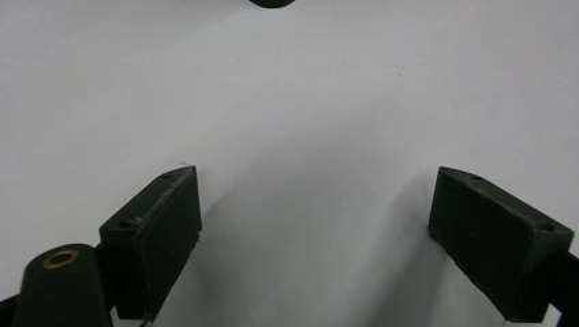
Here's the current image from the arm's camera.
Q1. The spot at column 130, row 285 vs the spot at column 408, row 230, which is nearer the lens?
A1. the spot at column 130, row 285

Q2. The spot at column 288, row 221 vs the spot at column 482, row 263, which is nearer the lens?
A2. the spot at column 482, row 263

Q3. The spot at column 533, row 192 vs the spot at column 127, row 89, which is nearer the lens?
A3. the spot at column 533, row 192

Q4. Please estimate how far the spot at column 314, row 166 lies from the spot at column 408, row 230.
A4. 1.7 inches

